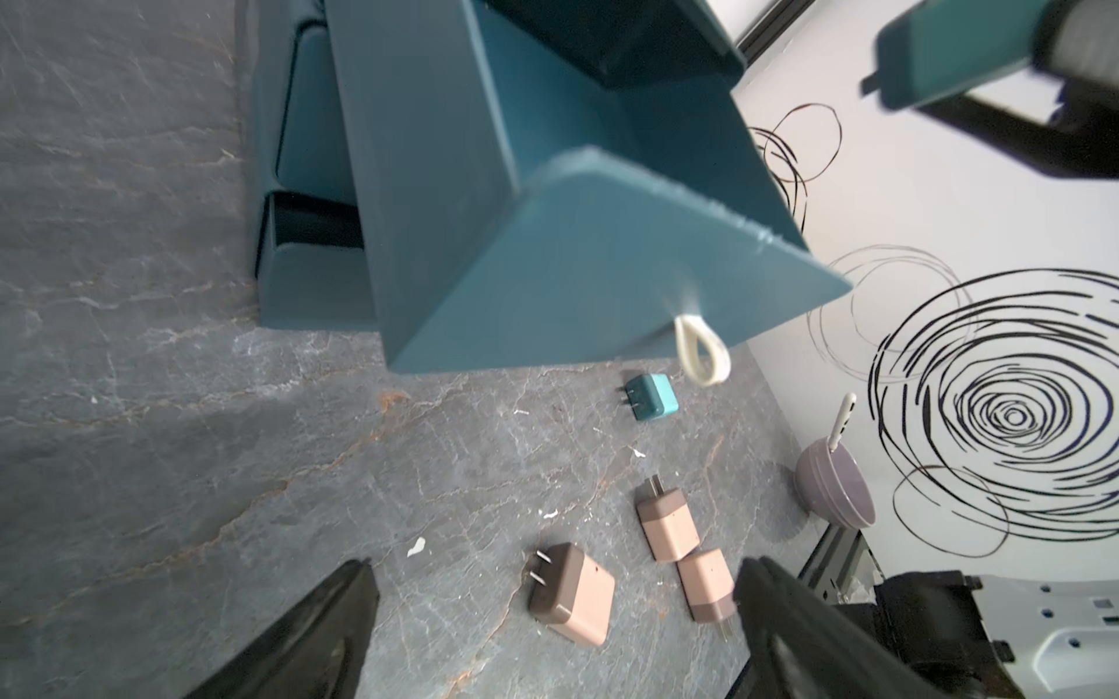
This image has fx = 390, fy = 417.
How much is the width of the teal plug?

4.5 centimetres

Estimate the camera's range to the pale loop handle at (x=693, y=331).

12.8 centimetres

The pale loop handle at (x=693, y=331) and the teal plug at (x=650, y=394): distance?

26.9 centimetres

